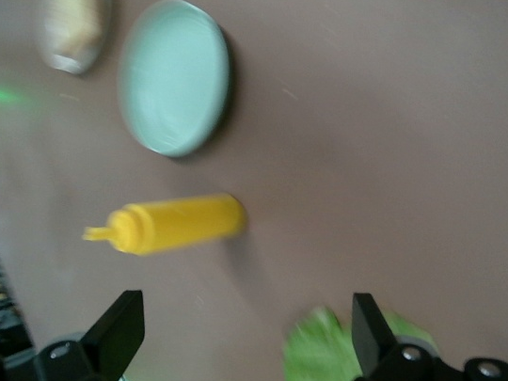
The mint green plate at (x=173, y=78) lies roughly 0.399 meters from the fingertips.
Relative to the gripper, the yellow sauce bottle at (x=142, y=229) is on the left.
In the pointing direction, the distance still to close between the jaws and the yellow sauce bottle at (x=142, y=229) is 0.171 meters.
